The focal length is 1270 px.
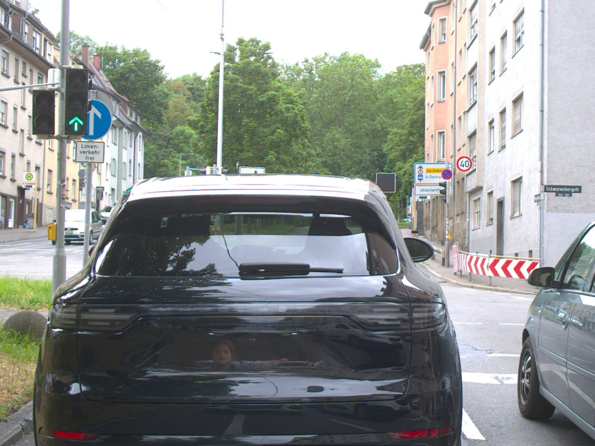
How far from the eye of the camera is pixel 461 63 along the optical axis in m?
63.0

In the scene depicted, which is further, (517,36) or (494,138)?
(494,138)

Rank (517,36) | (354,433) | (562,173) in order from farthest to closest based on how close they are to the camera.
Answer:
(517,36) → (562,173) → (354,433)

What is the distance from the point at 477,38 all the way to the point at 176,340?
175 ft

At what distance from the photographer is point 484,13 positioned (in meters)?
53.0

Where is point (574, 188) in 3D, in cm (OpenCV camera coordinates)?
(748, -91, 3435)

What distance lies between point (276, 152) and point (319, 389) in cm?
5963

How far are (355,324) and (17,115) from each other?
7274cm

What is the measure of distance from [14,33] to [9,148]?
6492 mm

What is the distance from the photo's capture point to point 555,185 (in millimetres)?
36218

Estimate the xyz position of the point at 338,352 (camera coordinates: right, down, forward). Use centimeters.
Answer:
(17, 53, 520)

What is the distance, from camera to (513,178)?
148 ft

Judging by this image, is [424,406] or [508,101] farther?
[508,101]

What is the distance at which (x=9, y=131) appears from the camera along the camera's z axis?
7323cm

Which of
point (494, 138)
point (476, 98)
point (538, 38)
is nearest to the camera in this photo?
point (538, 38)

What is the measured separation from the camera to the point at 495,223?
163 ft

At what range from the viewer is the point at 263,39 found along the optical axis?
63.3 metres

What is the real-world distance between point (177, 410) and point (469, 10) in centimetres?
5672

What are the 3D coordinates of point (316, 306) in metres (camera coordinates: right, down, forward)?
(0.08, 0.34, 5.19)

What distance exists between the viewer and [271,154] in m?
64.3

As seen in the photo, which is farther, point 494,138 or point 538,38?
point 494,138

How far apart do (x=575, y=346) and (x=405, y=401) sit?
289 cm

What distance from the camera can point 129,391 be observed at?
5242mm
